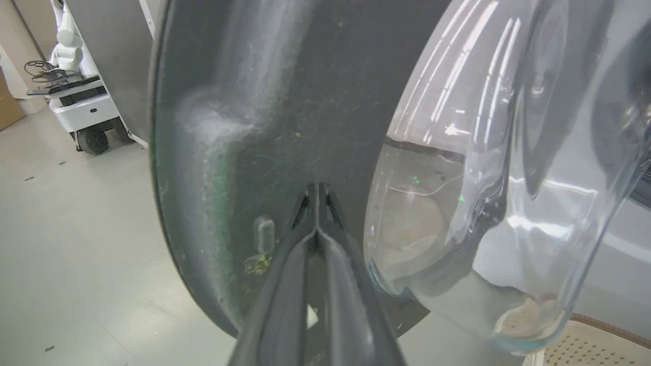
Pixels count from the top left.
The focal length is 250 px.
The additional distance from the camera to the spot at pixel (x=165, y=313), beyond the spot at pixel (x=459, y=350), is 15 cm.
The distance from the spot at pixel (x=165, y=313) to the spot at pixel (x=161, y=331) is 5 cm.
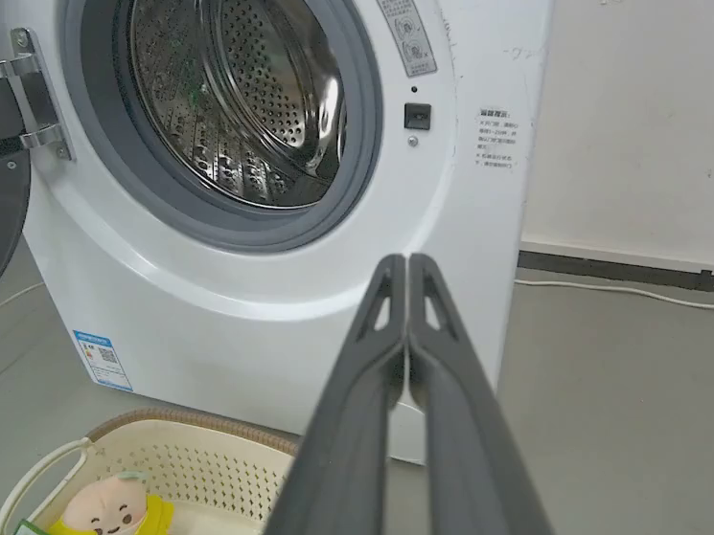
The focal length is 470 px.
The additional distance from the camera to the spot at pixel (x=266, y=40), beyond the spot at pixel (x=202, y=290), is 18 cm.
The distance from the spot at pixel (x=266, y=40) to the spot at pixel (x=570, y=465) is 79 cm.
